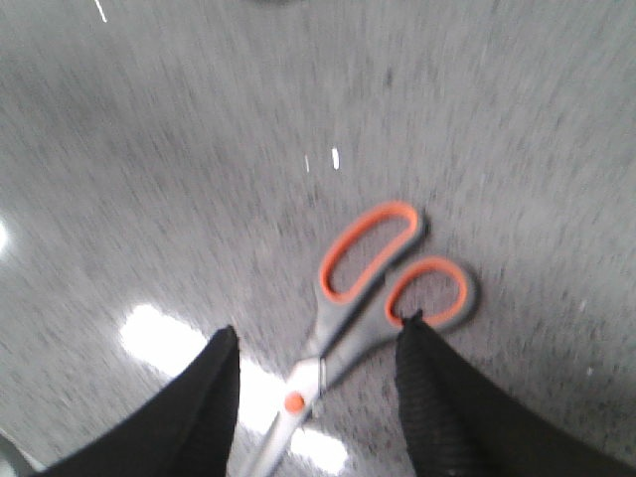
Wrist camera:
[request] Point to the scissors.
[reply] x=363, y=299
